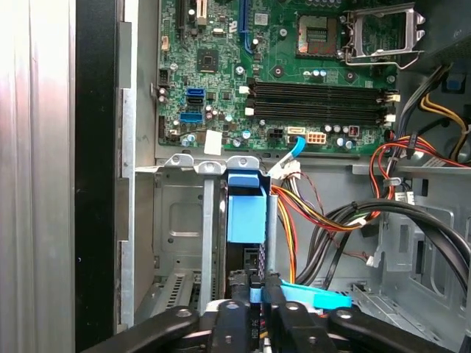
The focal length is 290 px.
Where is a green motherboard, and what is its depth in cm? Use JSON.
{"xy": [254, 71], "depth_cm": 29.1}
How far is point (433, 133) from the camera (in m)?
0.317
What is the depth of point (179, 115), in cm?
29.1
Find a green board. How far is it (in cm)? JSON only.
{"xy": [218, 40], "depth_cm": 29.0}
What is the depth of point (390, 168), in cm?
29.0
